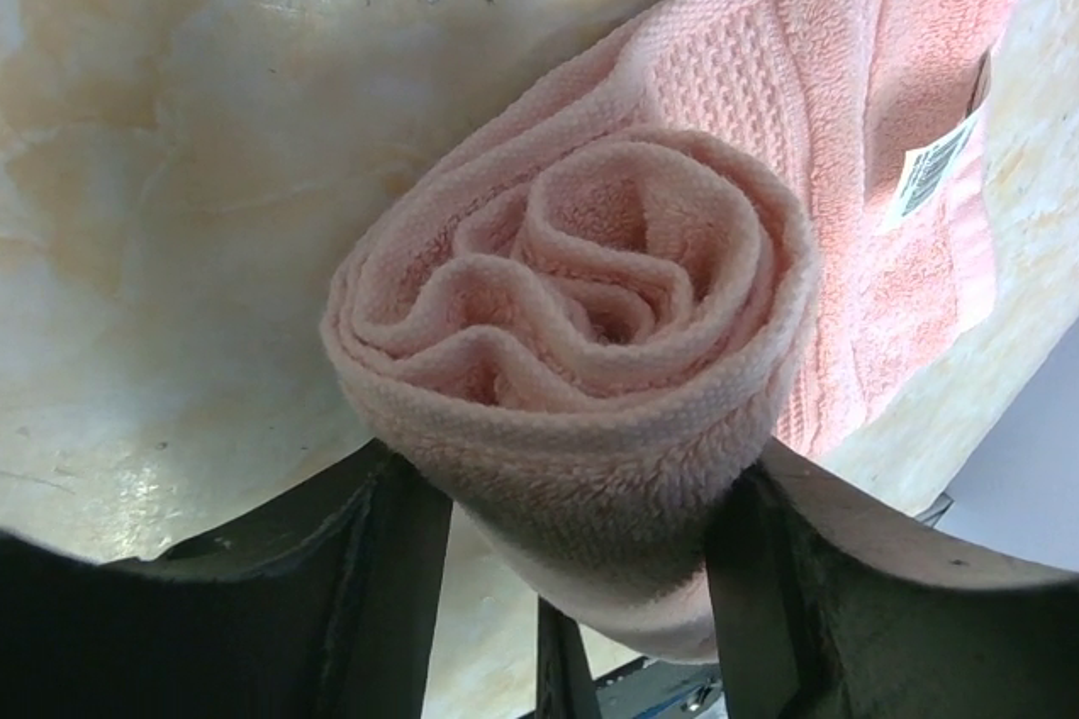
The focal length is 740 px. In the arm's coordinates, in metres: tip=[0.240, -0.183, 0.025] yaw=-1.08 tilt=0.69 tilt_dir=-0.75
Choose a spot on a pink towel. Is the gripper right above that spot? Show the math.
Pink towel: at (582, 316)
Where the gripper would land: (514, 353)
Error right in the picture ≈ -0.014 m (measured parallel to the ground, though from here the point appears right of the landing spot)
Error up in the picture ≈ 0.042 m
Picture right, in the arm's axes = (cos(yaw), sin(yaw)) = (cos(-1.08), sin(-1.08)) = (0.471, -0.882)
Picture up, in the arm's axes = (-sin(yaw), cos(yaw)) = (0.882, 0.471)
Move = error right × picture right + error up × picture up = -0.014 × (0.471, -0.882) + 0.042 × (0.882, 0.471) = (0.030, 0.032) m
Goal = tip + move = (0.240, -0.183) + (0.030, 0.032) = (0.270, -0.151) m
Length of the move = √(0.030² + 0.032²) = 0.044 m
Lined up (within 0.02 m)? 0.044 ≥ 0.02, so no
